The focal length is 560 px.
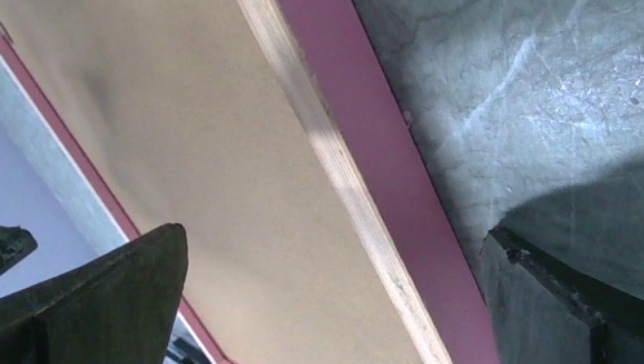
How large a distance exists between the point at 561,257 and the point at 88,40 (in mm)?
240

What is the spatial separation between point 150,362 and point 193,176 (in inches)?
6.32

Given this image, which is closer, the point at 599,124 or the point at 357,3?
the point at 599,124

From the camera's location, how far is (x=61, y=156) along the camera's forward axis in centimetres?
58.3

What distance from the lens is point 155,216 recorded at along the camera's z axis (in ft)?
1.229

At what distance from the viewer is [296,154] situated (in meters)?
0.190

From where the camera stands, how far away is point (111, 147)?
35.7 cm

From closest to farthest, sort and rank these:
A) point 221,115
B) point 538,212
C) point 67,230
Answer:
point 538,212 < point 221,115 < point 67,230

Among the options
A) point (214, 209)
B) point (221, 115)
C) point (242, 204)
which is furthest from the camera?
point (214, 209)

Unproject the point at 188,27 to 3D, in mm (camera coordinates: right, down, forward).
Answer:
(-46, -54, 197)

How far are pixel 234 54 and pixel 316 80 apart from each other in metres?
0.057

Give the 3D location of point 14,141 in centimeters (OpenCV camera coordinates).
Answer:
(-39.5, -5.3, 74.4)

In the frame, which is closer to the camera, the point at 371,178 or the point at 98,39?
the point at 371,178

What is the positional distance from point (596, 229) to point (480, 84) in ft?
0.137

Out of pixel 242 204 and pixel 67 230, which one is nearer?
pixel 242 204

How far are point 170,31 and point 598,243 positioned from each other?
6.40 inches

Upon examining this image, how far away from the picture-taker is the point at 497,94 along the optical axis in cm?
12.1

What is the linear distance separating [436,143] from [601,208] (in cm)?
4.4

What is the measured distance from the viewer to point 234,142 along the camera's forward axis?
0.734ft

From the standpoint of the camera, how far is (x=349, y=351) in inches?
10.37

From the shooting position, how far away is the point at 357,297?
22.2 cm

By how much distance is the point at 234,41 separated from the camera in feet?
0.587

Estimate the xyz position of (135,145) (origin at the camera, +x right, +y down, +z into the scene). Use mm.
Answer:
(-103, -21, 318)
